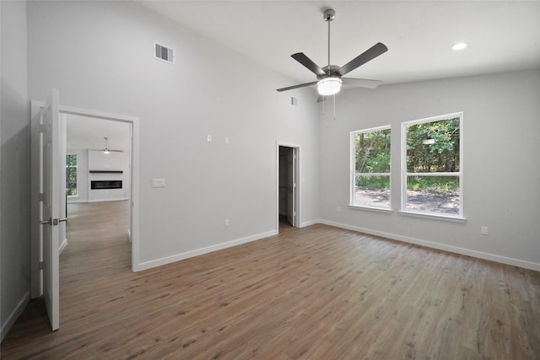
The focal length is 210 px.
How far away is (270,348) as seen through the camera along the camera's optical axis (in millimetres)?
1652

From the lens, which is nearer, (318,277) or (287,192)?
(318,277)

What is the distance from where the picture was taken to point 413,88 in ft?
13.7

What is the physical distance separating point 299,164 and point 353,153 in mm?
1392

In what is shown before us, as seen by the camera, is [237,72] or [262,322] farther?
[237,72]

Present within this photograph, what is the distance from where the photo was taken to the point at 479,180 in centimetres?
354

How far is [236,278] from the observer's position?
278cm

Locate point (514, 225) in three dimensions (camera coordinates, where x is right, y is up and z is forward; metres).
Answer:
(3.76, -0.70, 3.26)

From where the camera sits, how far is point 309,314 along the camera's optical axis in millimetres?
2053

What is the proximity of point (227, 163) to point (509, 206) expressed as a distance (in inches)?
181

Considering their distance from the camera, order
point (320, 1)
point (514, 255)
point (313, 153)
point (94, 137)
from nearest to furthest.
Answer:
1. point (320, 1)
2. point (514, 255)
3. point (313, 153)
4. point (94, 137)

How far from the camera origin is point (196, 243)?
350cm

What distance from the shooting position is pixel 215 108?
370cm

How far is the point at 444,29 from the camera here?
2590 millimetres

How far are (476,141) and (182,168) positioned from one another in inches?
192

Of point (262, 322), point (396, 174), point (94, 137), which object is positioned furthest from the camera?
point (94, 137)

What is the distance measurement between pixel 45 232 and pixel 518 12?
17.8 feet

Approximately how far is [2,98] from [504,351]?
179 inches

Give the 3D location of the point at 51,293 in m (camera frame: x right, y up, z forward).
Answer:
(-1.85, -0.97, 1.79)

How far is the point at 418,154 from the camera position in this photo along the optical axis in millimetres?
4254

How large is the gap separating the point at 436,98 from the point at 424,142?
0.82m

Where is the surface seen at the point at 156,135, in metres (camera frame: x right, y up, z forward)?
(-1.65, 0.65, 3.07)
